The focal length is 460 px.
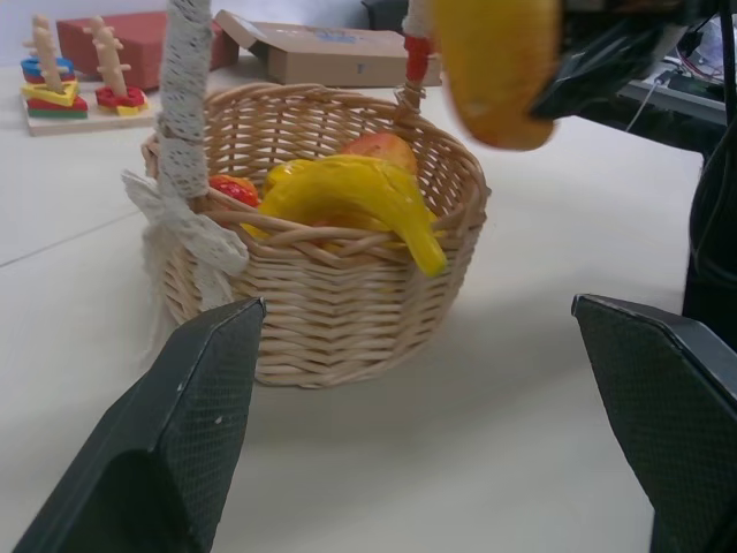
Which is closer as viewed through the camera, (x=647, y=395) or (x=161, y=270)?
(x=647, y=395)

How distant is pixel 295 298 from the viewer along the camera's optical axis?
0.643ft

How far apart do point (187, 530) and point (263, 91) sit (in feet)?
0.99

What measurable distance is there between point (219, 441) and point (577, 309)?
80mm

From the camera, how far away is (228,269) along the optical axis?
179 millimetres

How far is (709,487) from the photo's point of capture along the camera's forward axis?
62mm

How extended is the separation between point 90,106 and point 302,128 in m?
0.32

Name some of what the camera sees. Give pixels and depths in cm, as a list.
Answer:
- banana (351, 196): 20.0 cm
- basket (347, 318): 20.9 cm

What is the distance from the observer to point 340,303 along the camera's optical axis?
7.98 inches

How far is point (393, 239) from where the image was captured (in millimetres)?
196

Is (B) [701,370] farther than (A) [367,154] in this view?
No

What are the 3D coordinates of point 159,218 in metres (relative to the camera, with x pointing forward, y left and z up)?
(0.178, 0.082, 0.024)

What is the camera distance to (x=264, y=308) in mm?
102

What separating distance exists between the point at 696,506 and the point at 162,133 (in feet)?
0.59

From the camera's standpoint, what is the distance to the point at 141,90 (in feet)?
1.69

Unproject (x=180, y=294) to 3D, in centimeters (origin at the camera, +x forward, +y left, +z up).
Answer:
(21.5, 8.8, -0.8)

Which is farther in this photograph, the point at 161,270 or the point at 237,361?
the point at 161,270

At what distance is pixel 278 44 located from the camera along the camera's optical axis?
2.121 ft
